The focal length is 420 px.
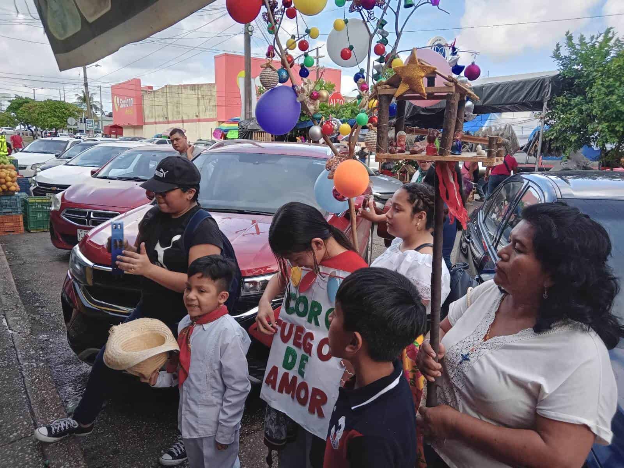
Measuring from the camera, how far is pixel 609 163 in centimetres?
933

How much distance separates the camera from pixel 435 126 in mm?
8688

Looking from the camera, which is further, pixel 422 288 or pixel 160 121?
pixel 160 121

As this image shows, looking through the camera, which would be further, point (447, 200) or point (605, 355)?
point (447, 200)

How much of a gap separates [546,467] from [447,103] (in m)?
1.18

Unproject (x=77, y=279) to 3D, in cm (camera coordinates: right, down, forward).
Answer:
(-179, 35, 323)

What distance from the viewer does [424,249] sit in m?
2.30

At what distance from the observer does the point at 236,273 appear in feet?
7.70

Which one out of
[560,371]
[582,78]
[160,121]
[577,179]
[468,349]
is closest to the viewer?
[560,371]

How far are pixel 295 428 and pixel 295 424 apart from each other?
23 millimetres

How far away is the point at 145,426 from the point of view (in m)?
2.93

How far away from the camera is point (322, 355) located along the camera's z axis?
178cm

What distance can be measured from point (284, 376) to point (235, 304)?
958 millimetres

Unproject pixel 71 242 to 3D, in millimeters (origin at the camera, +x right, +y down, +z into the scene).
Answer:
(-3529, 129, 6203)

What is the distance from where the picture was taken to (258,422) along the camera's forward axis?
9.83 ft

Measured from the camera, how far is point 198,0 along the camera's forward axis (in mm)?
1574

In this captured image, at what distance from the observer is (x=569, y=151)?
31.2 ft

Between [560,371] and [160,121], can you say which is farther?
[160,121]

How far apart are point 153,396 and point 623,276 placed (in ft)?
10.5

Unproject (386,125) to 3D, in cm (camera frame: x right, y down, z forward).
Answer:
(28, -41, 159)

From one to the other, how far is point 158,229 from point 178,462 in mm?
1428

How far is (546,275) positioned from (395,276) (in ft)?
1.52

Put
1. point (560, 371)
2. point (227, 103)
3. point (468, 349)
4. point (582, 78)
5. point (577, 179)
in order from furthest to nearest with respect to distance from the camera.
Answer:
point (227, 103), point (582, 78), point (577, 179), point (468, 349), point (560, 371)
